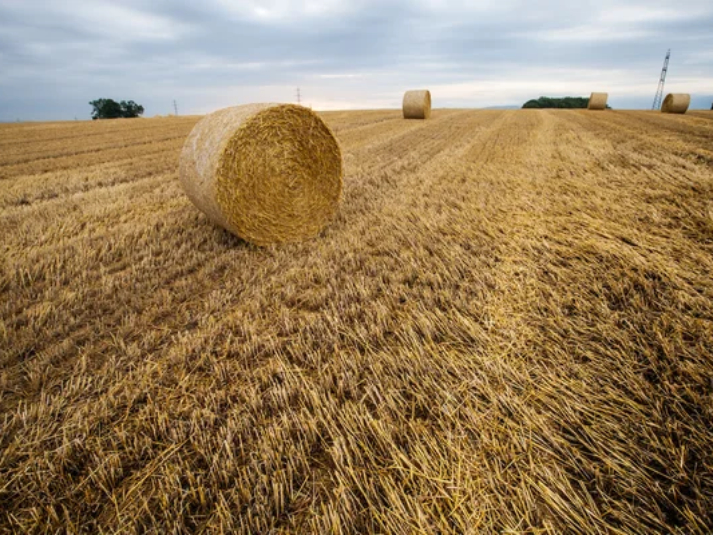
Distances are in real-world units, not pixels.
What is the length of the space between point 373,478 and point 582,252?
10.6 ft

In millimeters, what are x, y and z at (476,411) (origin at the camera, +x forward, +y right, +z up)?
(1935, 649, -775)

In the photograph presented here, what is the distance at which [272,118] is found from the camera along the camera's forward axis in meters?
4.61

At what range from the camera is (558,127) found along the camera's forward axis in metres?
16.7

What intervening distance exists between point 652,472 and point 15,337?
3.99 meters

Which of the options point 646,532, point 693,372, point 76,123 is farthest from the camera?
point 76,123

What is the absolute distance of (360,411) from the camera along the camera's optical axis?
1962 millimetres

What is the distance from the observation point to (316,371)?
2344mm

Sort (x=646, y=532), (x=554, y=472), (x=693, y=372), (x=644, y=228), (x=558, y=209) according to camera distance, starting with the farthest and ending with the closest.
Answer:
1. (x=558, y=209)
2. (x=644, y=228)
3. (x=693, y=372)
4. (x=554, y=472)
5. (x=646, y=532)

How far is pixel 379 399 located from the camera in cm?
204

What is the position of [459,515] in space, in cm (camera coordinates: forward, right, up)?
(145, 42, -100)

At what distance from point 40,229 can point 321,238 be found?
367 centimetres

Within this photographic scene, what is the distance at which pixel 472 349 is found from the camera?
241 centimetres

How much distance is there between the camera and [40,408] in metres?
2.02

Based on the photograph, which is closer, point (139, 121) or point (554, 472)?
point (554, 472)

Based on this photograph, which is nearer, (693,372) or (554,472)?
(554,472)

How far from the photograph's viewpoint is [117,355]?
253 centimetres

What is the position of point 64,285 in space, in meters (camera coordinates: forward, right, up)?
(3.50, -2.80, -0.17)

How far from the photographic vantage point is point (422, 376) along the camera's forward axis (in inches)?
86.2

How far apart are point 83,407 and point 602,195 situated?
6.67 meters

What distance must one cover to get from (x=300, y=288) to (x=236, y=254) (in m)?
1.24

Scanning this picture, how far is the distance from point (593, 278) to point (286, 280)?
9.19 ft

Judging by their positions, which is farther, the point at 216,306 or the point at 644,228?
the point at 644,228
